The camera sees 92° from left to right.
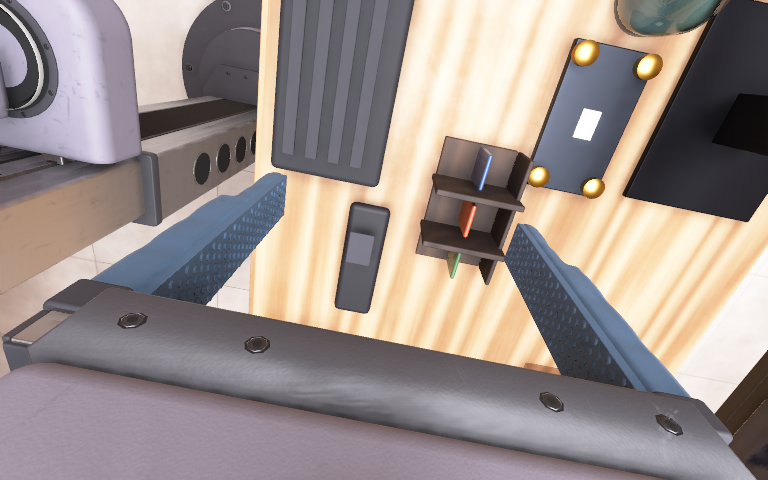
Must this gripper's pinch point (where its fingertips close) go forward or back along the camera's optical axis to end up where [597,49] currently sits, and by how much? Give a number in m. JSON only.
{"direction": "forward", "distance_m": 0.213}

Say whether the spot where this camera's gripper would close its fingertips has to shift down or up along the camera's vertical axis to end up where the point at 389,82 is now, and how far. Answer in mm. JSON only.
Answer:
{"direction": "up", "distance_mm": 178}

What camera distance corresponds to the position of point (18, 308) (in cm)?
161.8

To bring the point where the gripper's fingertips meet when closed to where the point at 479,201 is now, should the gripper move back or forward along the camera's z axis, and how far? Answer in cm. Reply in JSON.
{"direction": "forward", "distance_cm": 23.6}

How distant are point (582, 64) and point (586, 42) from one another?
2.3 centimetres

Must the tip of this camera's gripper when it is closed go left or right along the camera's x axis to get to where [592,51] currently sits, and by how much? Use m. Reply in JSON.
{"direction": "right", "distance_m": 0.230}

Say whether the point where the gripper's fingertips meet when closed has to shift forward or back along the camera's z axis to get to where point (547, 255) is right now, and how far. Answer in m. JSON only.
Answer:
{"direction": "back", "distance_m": 0.039}

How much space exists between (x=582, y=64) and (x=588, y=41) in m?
0.02

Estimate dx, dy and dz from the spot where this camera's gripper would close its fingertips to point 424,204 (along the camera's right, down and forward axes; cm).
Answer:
(5.1, -4.0, 33.1)

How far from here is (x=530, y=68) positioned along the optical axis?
17.97 inches

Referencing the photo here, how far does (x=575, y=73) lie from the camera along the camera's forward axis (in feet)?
1.46

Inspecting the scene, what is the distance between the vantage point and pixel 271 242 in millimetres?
578

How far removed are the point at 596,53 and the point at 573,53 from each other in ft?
0.08

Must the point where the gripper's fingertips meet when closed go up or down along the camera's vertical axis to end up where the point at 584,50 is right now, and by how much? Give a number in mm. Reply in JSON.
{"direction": "up", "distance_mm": 204}

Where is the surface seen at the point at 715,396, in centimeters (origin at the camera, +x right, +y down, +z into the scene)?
(145.9, 68.9, 162.1)

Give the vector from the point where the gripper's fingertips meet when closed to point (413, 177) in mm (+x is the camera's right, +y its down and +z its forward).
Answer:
(33, -77, 315)

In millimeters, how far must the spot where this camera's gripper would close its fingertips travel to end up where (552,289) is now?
89

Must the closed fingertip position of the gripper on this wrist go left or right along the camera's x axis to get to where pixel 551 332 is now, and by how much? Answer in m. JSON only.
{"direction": "right", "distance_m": 0.057}

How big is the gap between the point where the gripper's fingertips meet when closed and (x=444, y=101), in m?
0.33

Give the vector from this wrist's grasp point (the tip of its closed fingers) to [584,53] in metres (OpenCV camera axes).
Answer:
(0.221, -0.202, 0.214)
